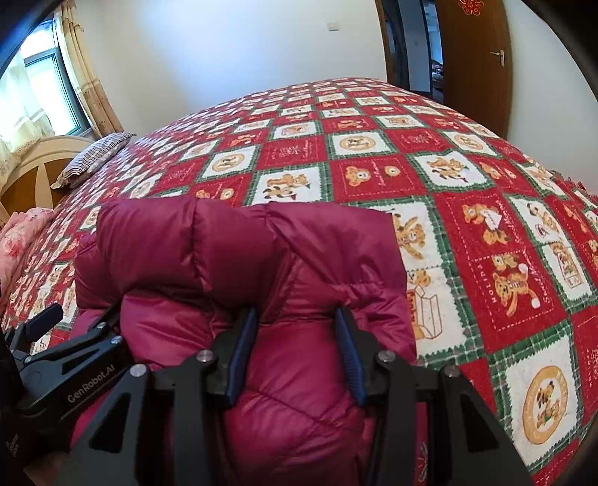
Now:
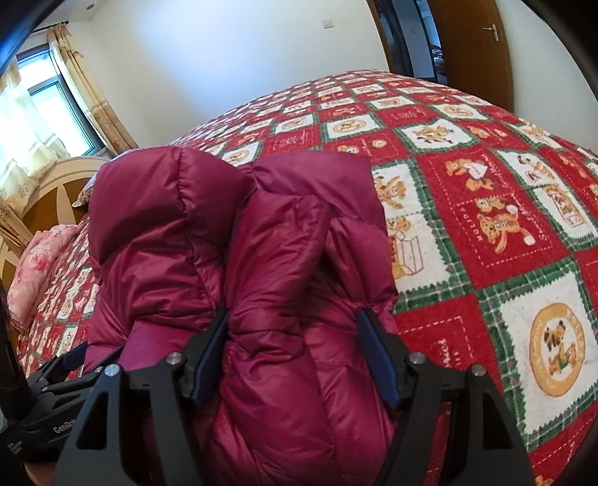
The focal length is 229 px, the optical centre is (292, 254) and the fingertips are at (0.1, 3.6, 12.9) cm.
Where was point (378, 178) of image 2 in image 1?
[395, 217]
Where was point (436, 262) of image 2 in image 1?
[454, 324]
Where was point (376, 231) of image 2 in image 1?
[399, 297]
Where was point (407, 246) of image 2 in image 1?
[426, 304]
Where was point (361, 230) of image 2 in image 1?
[384, 296]
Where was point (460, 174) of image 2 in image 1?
[478, 222]
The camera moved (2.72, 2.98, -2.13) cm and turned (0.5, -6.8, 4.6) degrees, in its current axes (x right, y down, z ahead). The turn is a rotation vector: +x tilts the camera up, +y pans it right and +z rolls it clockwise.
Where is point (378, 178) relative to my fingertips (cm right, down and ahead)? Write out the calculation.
Match in image 1: (395, 217)
Lens distortion: small
With the camera's turn undone = (395, 217) rotated by (-0.5, 6.8, -4.6) degrees = (426, 207)
Shift in x = 426 − 378 = 48 px
Pixels from centre = 426 − 292 = 134 px
Depth = (focal length × move right − pixels from centre × move ahead) / shift = (229 × 2.72 − 134 × (-2.13)) / 48 = (622.88 − (-285.42)) / 48 = 908.3 / 48 = 18.9 cm
Right of the camera ≈ 7.8 cm
Down from the camera ≈ -6.9 cm
From the fingertips = (right, down, depth) − fingertips = (7.8, -6.9, 18.9) − (0.1, 3.6, 12.9) = (7.7, -10.5, 6.0) cm
If I closed now, would that point be between the fingertips? no
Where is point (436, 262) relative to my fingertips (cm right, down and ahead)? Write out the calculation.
Match in image 1: (454, 324)
Lens distortion: too large to triangulate
Depth ≈ 11.5 cm
Right of the camera ≈ 8.5 cm
Down from the camera ≈ 0.5 cm
From the fingertips = (right, down, depth) − fingertips = (8.5, 0.5, 11.5) − (0.1, 3.6, 12.9) = (8.4, -3.1, -1.4) cm
If I closed now, would that point be between the fingertips? no
